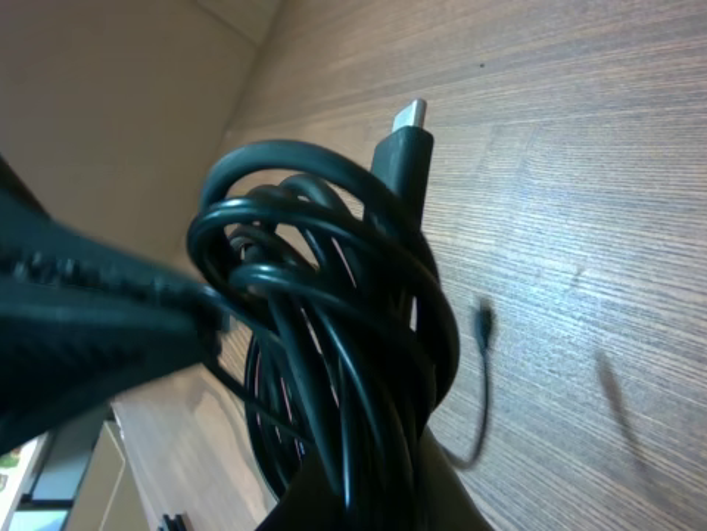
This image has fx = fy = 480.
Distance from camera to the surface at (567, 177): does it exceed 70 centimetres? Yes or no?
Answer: no
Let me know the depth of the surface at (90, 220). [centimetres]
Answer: ~76.0 centimetres
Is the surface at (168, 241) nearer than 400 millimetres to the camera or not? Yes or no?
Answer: no
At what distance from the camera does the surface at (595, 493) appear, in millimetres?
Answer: ~214 millimetres
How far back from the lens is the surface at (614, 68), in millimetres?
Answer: ~279 millimetres
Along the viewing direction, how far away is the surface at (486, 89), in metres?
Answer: ~0.361 metres
